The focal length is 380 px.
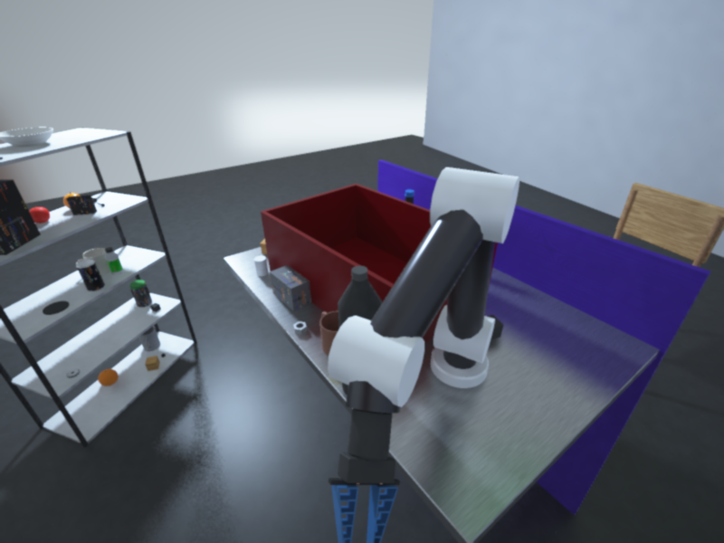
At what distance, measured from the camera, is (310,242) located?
1.016 m

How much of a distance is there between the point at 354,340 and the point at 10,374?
238.1 centimetres

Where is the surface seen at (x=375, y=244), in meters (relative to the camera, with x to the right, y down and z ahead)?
(0.050, -0.102, 1.441)

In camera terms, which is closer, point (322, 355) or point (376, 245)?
point (322, 355)

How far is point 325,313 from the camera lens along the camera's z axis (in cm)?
98.0

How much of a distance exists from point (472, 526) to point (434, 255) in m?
0.451

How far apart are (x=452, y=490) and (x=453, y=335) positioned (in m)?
0.293

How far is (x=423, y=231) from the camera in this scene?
122.5 centimetres

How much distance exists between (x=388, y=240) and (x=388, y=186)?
36.8 centimetres

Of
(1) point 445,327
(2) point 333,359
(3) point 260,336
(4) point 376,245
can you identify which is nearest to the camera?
(2) point 333,359

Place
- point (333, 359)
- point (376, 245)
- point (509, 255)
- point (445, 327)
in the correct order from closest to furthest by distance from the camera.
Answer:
1. point (333, 359)
2. point (445, 327)
3. point (509, 255)
4. point (376, 245)

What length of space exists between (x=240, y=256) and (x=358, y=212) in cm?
47.4

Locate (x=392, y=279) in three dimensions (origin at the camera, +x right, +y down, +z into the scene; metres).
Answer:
(0.100, 0.025, 1.247)

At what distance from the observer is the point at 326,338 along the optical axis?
92.2 centimetres

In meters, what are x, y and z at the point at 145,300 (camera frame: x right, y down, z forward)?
(-1.122, 0.148, 1.949)

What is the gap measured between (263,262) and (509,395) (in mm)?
832

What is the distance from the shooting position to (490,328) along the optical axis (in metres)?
0.799

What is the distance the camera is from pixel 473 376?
842mm

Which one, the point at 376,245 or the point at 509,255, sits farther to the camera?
the point at 376,245

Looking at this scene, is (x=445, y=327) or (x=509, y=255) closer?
(x=445, y=327)

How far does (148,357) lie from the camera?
1.982 metres

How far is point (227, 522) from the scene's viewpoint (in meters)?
1.358

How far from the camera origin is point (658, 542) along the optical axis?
129.2cm
